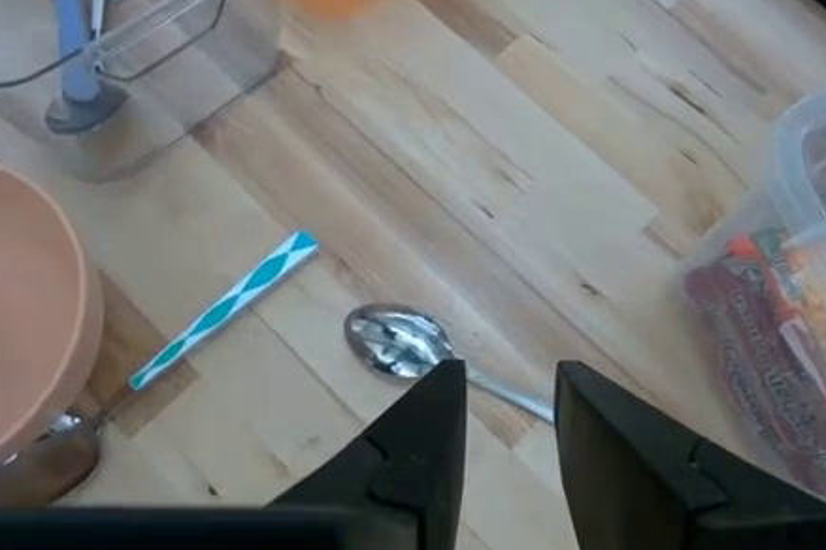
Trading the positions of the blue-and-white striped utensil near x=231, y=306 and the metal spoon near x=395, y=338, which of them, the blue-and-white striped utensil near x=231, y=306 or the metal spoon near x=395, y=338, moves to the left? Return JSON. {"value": "the metal spoon"}
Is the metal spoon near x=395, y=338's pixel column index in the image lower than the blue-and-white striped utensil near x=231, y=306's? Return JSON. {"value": "no"}
